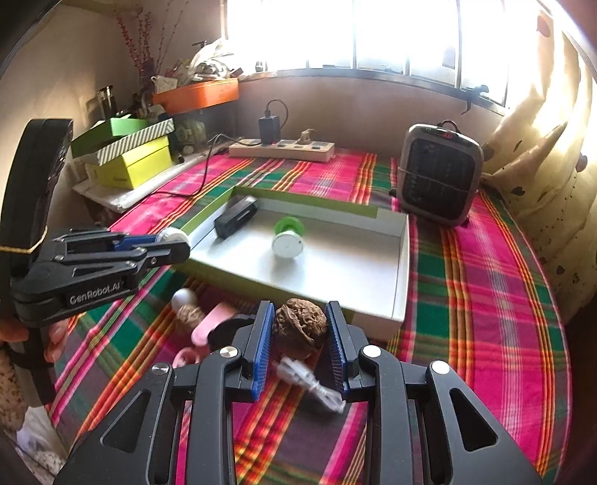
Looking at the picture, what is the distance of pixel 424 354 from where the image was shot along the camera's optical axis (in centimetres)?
15.9

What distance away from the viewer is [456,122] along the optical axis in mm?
398

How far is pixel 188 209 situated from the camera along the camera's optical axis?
0.345 metres

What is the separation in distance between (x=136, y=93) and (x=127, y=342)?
3.898 feet

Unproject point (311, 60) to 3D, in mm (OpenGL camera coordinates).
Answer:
(43, 542, -489)

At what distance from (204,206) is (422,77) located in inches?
23.37

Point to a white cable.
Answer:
[312, 384]

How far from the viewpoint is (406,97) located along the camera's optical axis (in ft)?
1.408

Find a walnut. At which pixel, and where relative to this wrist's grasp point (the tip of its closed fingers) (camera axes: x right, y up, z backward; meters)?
(299, 328), offset (0.001, 0.001, 0.028)

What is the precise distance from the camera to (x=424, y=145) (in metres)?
0.243

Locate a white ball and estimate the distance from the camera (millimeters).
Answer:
(185, 297), 187 millimeters

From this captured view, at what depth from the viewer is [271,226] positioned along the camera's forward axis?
0.963 ft

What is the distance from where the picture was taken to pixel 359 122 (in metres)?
0.528

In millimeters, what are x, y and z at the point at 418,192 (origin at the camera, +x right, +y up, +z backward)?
(170, 81, -280)

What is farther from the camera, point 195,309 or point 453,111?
point 453,111

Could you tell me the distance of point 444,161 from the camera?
0.771ft

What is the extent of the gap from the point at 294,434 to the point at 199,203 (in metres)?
0.353

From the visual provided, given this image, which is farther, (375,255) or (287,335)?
(375,255)

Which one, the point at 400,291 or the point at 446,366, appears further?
the point at 400,291

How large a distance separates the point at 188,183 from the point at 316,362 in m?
0.415
